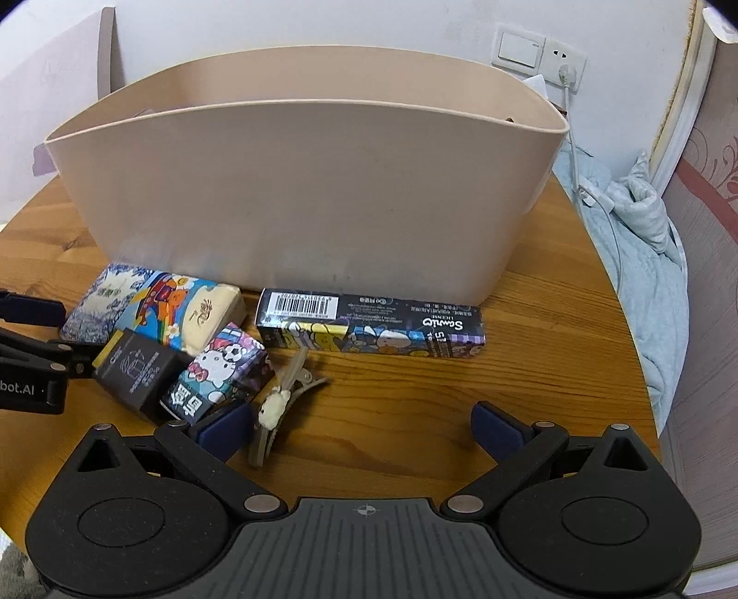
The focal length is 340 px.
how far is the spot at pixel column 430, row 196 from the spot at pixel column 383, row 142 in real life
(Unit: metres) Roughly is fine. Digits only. 0.03
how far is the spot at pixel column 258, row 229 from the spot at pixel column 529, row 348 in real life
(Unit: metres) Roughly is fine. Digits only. 0.16
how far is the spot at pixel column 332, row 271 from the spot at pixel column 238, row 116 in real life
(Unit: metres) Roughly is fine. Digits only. 0.09
